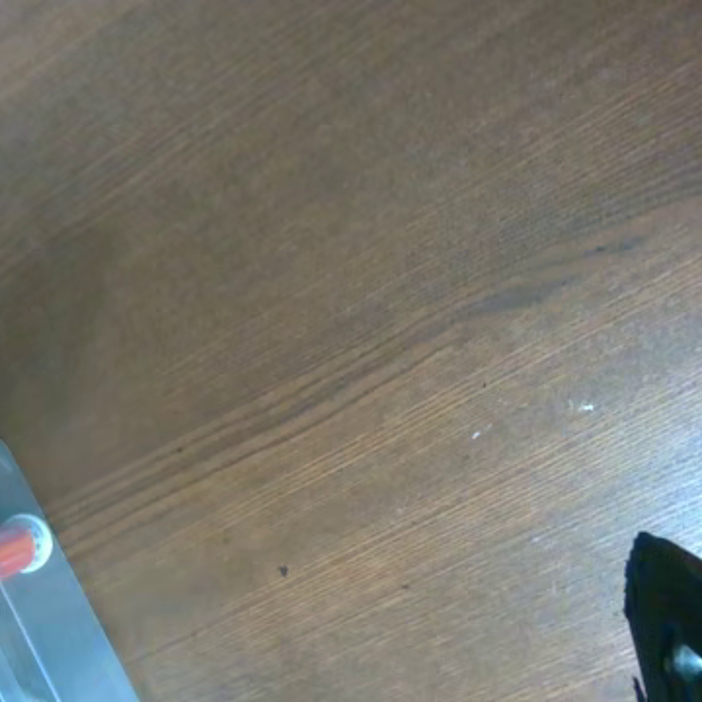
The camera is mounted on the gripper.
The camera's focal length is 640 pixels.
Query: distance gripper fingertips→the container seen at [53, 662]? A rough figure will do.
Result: 288 mm
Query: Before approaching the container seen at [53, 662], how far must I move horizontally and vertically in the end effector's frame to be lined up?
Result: 116 mm left, 212 mm down
